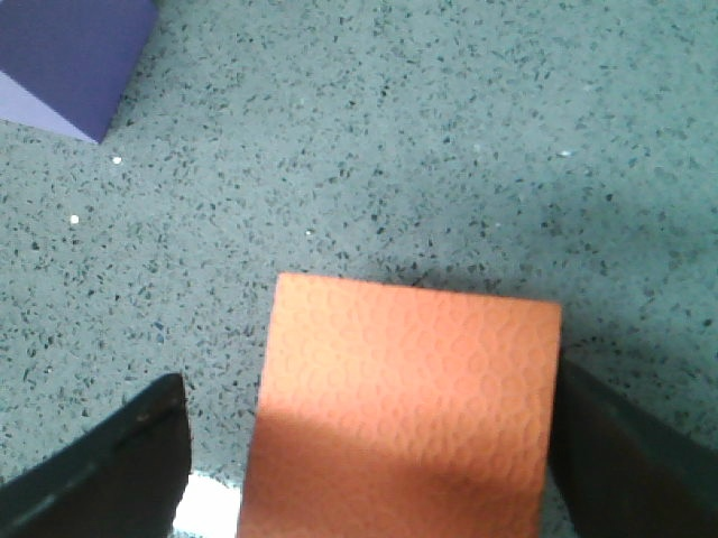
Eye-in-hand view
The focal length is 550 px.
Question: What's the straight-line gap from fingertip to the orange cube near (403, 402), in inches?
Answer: Roughly 0.4 inches.

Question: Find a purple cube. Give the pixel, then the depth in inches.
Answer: (67, 56), 7.1 inches

